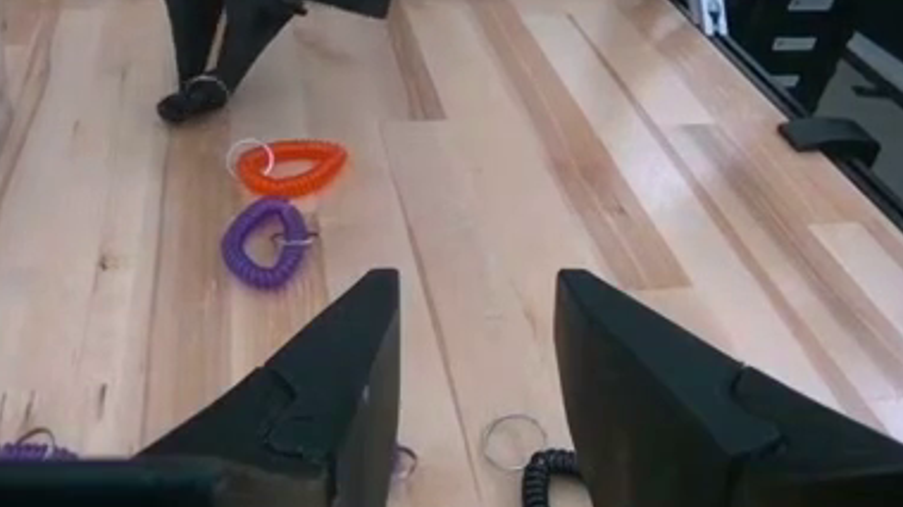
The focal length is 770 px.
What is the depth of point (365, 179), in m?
0.43
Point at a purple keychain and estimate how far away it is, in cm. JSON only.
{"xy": [268, 277], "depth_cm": 36.2}
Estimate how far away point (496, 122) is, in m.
0.49
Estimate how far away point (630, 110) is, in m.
0.51
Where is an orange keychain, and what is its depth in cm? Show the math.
Position in the image: (325, 153)
Edge pixels: (237, 169), (341, 169)
Span in pixels = 341 - 237 = 104 px
Real span ≈ 5.7 cm
Distance = focal length · real span / span in pixels = 770 · 5.7 / 104 = 42.2 cm
